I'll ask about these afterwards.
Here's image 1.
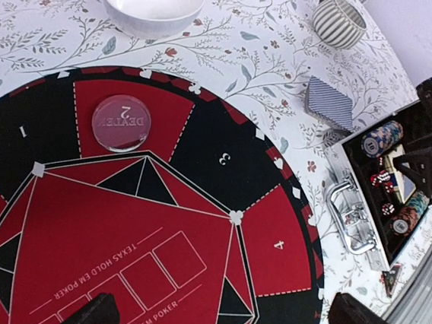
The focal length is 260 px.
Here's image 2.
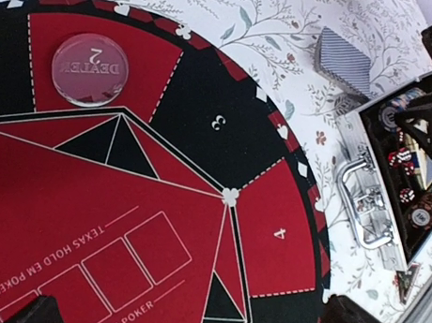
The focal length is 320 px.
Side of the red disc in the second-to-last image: left.
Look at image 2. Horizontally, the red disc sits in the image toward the left.
